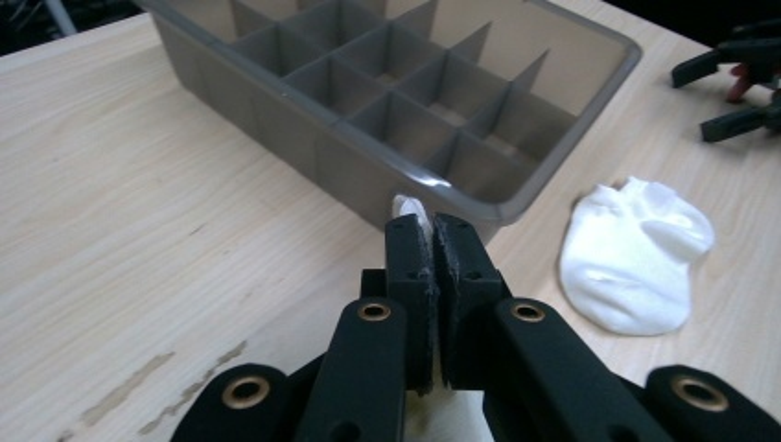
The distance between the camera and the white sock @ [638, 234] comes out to 293 millimeters.
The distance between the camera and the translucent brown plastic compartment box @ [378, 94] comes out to 290 millimeters.
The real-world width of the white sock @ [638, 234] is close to 86 millimeters.
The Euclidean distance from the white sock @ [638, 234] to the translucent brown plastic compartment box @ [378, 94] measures 216 millimeters.
